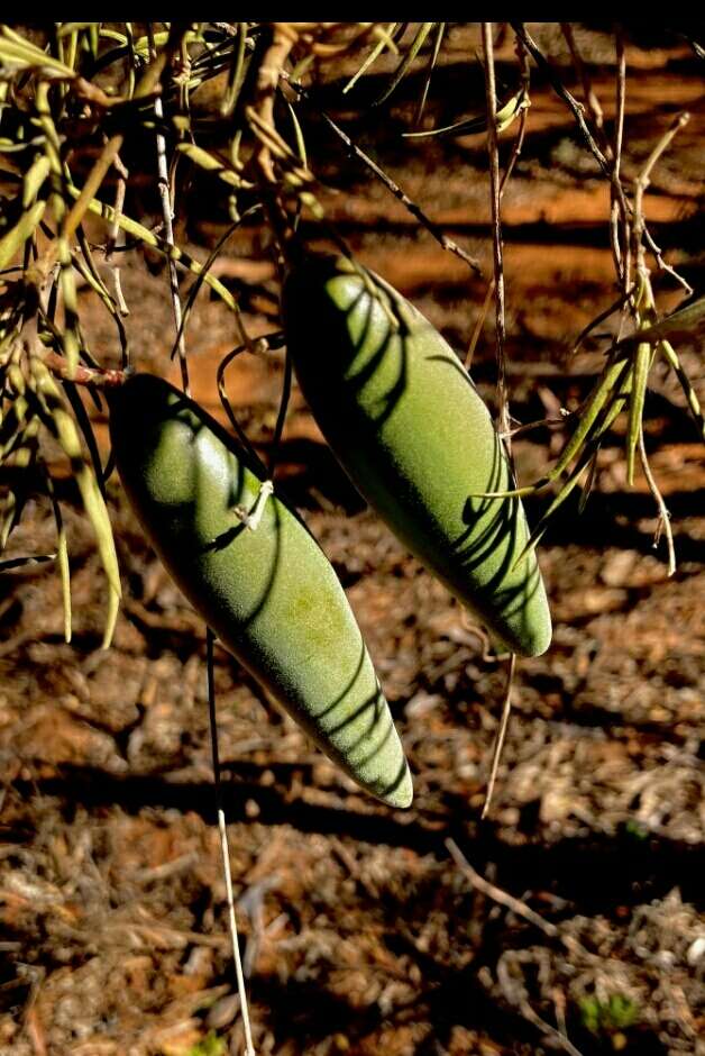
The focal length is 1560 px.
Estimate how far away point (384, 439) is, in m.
0.256
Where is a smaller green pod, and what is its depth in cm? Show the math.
Pixel: (255, 576)
Endpoints: (124, 384), (410, 802)
Apparent size = √((410 - 124)² + (802 - 384)²) = 506 px
Actual size ≈ 8.7 cm
Depth = focal length × actual size / apparent size = 1560 × 8.7 / 506 = 26.8 cm
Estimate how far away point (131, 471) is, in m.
0.263
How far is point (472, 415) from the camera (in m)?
0.263
